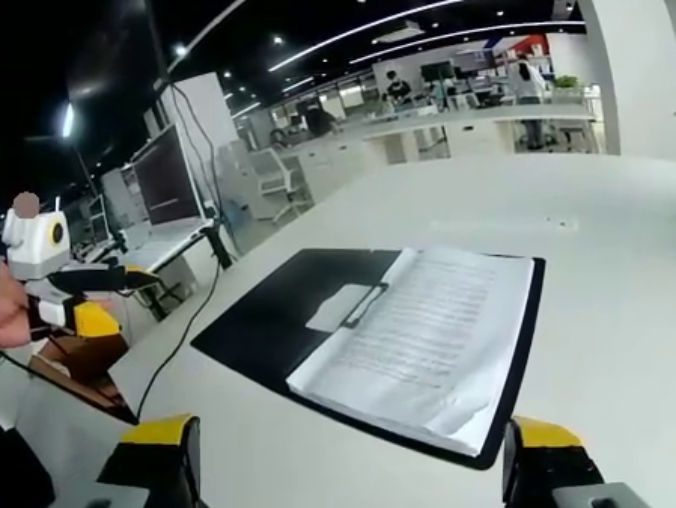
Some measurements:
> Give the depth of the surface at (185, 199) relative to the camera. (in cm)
67.3cm
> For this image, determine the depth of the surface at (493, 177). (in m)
0.780m
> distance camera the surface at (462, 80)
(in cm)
428.1cm
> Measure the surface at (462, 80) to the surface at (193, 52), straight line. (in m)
4.107m
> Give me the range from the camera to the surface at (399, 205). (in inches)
30.4in
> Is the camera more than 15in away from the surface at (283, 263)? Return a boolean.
true
